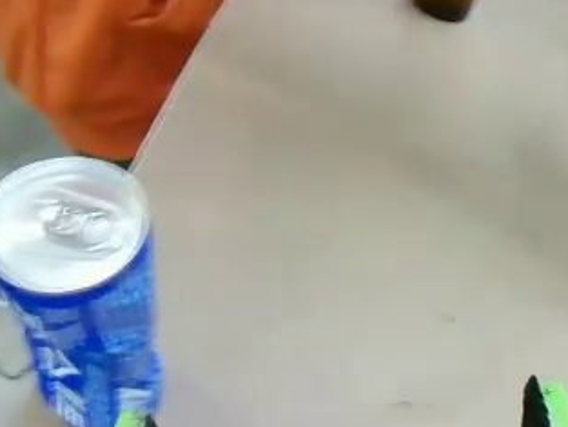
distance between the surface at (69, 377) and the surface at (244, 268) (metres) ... 0.13
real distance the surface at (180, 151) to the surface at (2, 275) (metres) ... 0.22
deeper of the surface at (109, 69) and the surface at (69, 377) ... surface at (109, 69)
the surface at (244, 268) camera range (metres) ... 0.34
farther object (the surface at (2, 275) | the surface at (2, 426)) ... surface at (2, 426)
